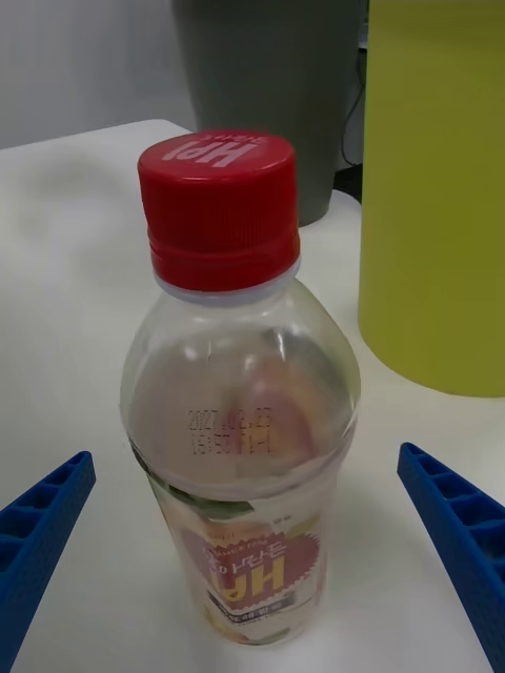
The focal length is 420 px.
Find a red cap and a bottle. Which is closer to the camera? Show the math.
Red cap: pixel (225, 211), depth ≈ 7.1 cm
Bottle: pixel (241, 407), depth ≈ 9.1 cm
Depths: 7.1 < 9.1
Closer to the camera: red cap
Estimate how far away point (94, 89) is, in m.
1.694
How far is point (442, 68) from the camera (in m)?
0.183
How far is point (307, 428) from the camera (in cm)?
9.9
